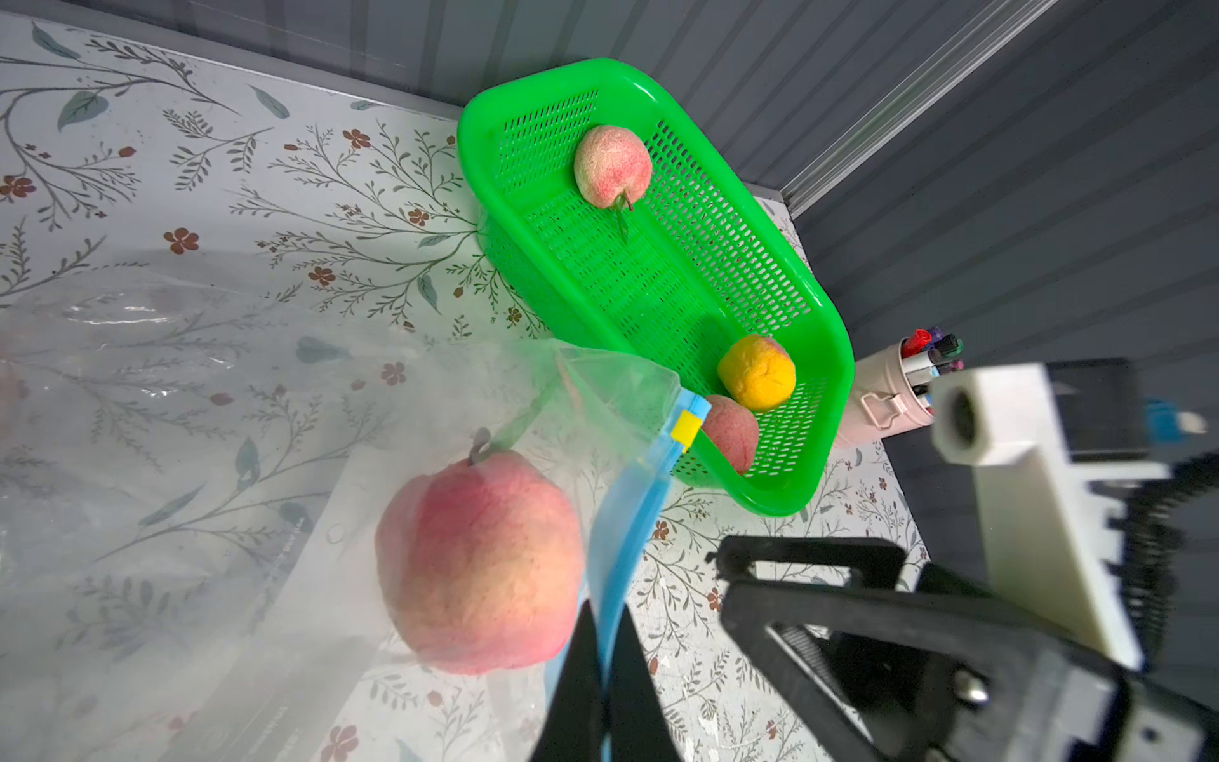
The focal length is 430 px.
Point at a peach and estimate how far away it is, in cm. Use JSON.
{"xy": [611, 154], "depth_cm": 39.4}
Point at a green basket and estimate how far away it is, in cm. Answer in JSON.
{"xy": [705, 279], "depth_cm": 48.9}
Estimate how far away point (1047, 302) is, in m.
0.50
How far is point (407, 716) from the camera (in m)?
0.24
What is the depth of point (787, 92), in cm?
53.6
